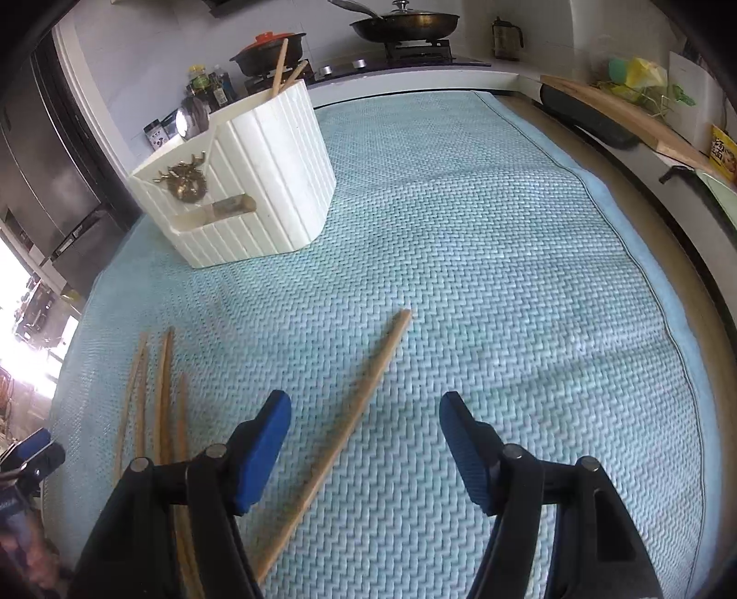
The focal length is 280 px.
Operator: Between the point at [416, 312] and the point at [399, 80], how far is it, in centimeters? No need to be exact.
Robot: It's about 57 centimeters.
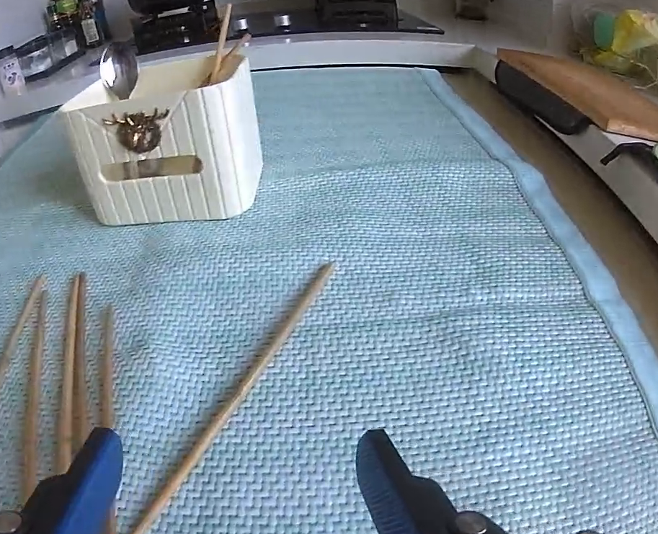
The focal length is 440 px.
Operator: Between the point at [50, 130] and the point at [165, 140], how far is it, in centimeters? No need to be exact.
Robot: It's about 49 centimeters.
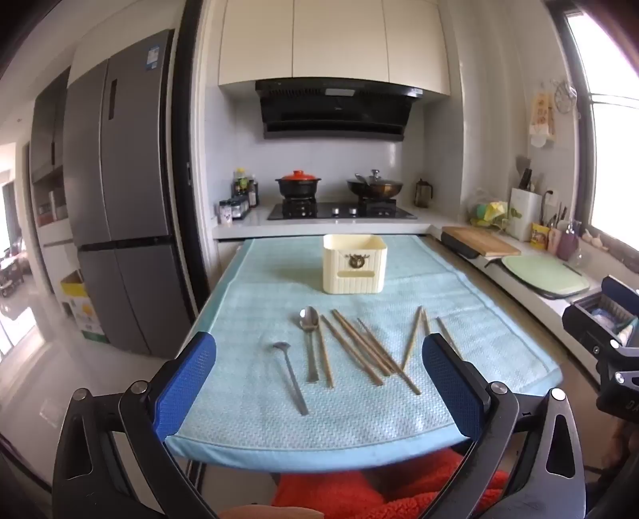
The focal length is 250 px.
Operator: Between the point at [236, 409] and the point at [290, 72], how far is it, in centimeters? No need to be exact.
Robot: It's about 132 centimeters.
